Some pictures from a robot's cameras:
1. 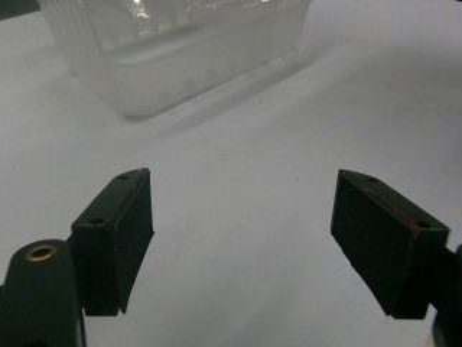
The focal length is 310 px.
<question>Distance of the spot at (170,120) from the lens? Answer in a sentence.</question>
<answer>The spot at (170,120) is at a depth of 247 mm.</answer>
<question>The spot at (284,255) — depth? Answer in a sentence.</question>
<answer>The estimated depth of the spot at (284,255) from the camera is 174 mm.</answer>
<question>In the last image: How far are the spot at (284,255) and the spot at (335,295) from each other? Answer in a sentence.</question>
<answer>distance from the spot at (284,255) to the spot at (335,295) is roughly 31 mm</answer>
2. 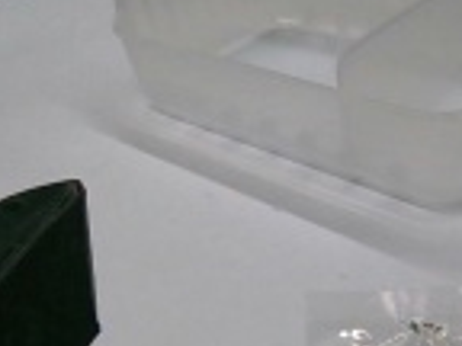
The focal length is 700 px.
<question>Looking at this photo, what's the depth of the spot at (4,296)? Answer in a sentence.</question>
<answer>The camera is separated from the spot at (4,296) by 76 mm.</answer>
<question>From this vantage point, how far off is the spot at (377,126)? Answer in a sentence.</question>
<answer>Looking through the camera, the spot at (377,126) is about 279 mm away.</answer>
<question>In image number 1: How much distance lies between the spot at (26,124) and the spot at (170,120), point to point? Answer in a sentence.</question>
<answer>In the real scene, the spot at (26,124) and the spot at (170,120) are separated by 113 mm, point to point.</answer>
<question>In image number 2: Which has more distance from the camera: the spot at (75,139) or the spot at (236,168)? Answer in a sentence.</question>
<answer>Comparing the spot at (75,139) and the spot at (236,168), the more distant object is the spot at (75,139).</answer>
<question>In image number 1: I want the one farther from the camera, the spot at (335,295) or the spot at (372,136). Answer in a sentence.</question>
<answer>Between the spot at (372,136) and the spot at (335,295), the one that lies farther from the camera is the spot at (372,136).</answer>
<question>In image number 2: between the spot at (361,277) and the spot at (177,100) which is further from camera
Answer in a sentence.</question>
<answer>Of the spot at (361,277) and the spot at (177,100), the camera is farther from the spot at (177,100).</answer>
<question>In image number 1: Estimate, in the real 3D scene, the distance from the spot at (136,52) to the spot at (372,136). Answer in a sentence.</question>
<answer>The spot at (372,136) lies at a distance from the spot at (136,52) of about 238 mm.</answer>
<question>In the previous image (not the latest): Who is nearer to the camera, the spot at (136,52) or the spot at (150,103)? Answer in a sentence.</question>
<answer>Of the spot at (136,52) and the spot at (150,103), the lower depth value goes to the spot at (150,103).</answer>
